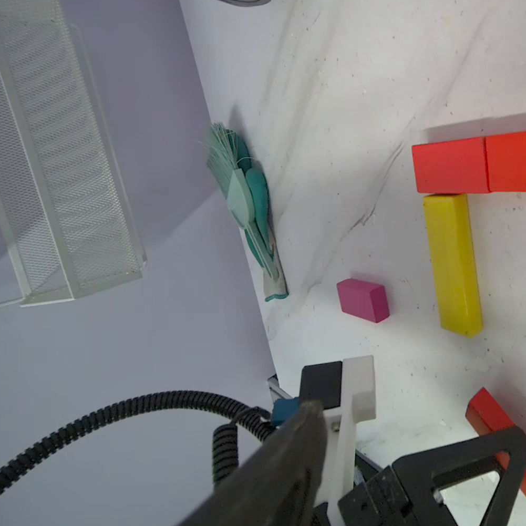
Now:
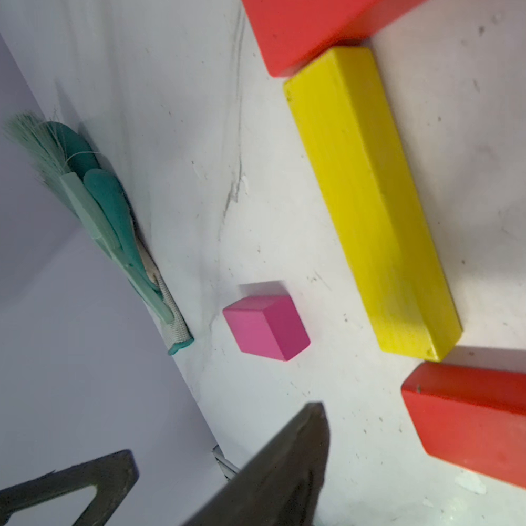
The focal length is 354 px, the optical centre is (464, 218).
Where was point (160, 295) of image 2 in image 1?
[272, 259]
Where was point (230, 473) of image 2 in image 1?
[280, 399]
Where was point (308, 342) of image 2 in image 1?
[388, 315]
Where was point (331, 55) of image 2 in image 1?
[451, 198]
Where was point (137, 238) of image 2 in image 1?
[267, 218]
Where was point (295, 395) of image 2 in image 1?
[365, 346]
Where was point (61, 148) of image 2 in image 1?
[235, 151]
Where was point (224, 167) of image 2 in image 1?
[361, 205]
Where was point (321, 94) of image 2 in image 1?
[442, 211]
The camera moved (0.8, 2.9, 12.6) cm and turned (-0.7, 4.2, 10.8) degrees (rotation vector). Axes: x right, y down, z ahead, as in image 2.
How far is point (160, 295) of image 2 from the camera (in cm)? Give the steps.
In image 1: (272, 259)
Lens distortion: small
Corrected for the turn = (272, 259) rotated by (0.7, -4.2, -10.8) degrees = (249, 295)
Disparity in x = 249 − 160 = 89 px
Pixels from centre = 249 − 464 = -215 px
Depth = (focal length × move right − pixels from centre × move ahead) ÷ disparity = (354 × 0.8 − (-215) × 12.6) ÷ 89 = (283.2 − (-2709)) ÷ 89 = 2992.2 ÷ 89 = 33.6 cm
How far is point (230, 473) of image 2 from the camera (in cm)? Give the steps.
In image 1: (280, 399)
Lens distortion: small, but non-square pixels can throw off triangulation
Depth by eye ≈ 47.7 cm
